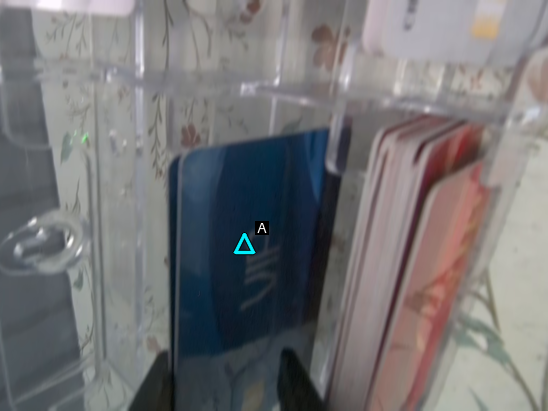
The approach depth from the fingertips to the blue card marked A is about 0.8 centimetres.
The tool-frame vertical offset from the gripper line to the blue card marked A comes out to 3.3 centimetres up.
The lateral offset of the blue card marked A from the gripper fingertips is 0.6 centimetres right.
